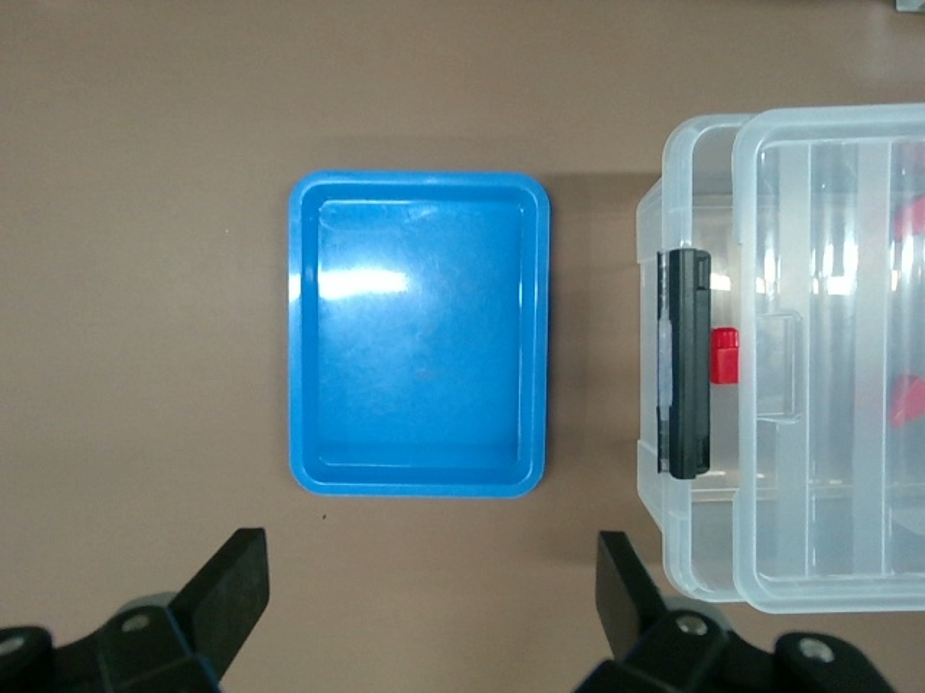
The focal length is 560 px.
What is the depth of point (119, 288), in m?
0.593
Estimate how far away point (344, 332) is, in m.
0.598
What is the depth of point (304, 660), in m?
0.622
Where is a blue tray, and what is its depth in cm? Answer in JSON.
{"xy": [419, 270], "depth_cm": 59.5}
